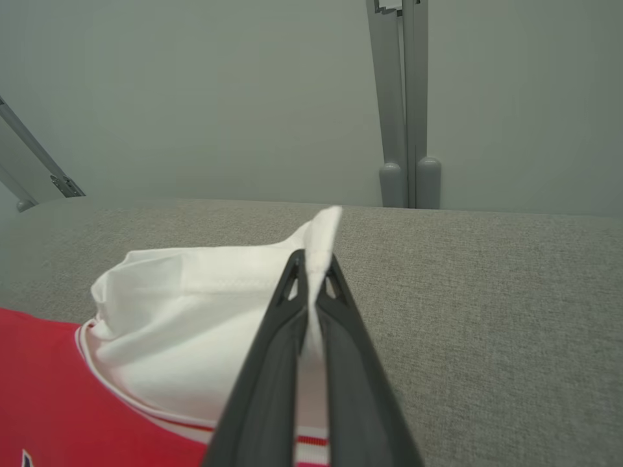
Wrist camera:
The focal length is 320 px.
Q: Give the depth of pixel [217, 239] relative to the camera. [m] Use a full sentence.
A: Pixel [217, 239] appears at a camera distance of 0.300 m.
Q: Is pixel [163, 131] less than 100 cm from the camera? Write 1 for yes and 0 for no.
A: 1
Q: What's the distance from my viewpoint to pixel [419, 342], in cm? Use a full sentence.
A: Along the camera's viewing axis, pixel [419, 342] is 18.7 cm out.
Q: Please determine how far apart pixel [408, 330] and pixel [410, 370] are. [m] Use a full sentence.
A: The vector from pixel [408, 330] to pixel [410, 370] has a length of 0.024 m.
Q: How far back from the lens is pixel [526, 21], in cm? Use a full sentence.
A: From where the picture was taken, pixel [526, 21] is about 35.7 cm away.
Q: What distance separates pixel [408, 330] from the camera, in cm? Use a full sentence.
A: Pixel [408, 330] sits 19.4 cm from the camera.
